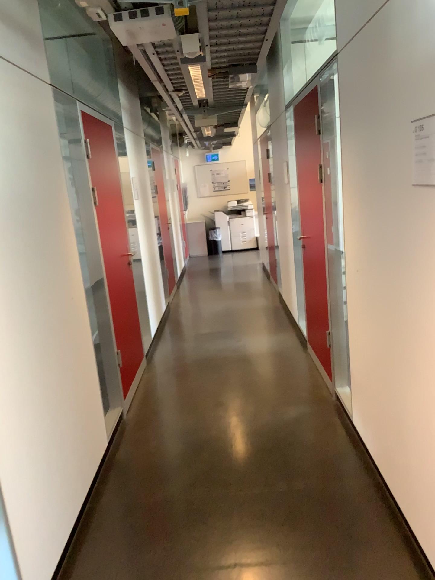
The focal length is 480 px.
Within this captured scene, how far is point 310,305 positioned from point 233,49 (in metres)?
1.87

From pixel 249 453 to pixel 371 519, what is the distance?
82 centimetres

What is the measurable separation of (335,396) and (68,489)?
1.88 meters

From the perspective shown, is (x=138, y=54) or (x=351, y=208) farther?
(x=138, y=54)

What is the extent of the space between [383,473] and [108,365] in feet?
5.96

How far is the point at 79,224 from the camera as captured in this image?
293 cm

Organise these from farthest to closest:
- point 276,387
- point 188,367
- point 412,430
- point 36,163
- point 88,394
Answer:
point 188,367
point 276,387
point 88,394
point 36,163
point 412,430

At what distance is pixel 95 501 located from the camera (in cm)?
254

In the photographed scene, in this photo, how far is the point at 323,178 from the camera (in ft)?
10.3

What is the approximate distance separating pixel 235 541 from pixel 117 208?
2.62 m

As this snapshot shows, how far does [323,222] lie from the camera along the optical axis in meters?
3.23

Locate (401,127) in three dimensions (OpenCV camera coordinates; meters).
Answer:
(0.65, -0.55, 1.70)

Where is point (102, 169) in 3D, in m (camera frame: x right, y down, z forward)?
(-0.83, -0.82, 3.51)

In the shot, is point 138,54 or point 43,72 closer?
point 43,72

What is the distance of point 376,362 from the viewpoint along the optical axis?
2244mm

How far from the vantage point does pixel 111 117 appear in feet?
13.6

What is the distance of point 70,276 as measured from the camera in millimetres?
2531

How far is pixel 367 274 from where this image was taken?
7.59 feet

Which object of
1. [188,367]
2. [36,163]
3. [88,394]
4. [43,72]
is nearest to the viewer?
[36,163]

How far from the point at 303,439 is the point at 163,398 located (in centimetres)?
122

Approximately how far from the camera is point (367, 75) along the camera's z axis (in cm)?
205

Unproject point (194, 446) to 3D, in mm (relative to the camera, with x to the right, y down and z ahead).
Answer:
(-134, 1004, 2988)
